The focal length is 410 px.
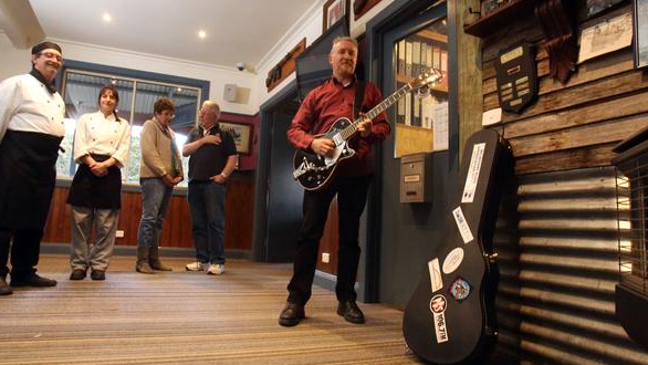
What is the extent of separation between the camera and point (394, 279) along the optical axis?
7.78 ft

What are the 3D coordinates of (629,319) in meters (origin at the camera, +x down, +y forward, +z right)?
(0.29, 0.86, 0.65)

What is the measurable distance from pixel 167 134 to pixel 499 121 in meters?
2.66

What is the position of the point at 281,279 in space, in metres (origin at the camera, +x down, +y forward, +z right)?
(0.82, 3.46, -0.36)

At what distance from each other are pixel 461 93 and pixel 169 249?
433 cm

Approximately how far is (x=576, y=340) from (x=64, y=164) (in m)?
5.61

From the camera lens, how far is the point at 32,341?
56.9 inches

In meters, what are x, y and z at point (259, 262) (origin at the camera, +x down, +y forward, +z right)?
(0.97, 4.96, -0.78)

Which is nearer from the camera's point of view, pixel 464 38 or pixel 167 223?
pixel 464 38

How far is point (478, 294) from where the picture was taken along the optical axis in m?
1.28

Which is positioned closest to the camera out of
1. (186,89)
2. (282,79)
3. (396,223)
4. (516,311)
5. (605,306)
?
(605,306)

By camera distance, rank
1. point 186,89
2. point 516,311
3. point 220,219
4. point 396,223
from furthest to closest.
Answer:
1. point 186,89
2. point 220,219
3. point 396,223
4. point 516,311

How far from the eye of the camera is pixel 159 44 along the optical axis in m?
5.09

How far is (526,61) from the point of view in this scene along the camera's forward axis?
1.52 m

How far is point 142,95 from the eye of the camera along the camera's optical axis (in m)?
5.53

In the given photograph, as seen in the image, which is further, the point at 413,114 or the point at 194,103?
the point at 194,103

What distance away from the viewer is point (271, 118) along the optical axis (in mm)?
5203

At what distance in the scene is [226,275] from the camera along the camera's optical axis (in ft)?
11.3

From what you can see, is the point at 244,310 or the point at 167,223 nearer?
the point at 244,310

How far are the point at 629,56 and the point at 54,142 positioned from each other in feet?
9.17

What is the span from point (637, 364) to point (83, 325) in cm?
192

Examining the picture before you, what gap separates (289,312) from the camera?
182 cm

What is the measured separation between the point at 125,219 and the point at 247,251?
154cm
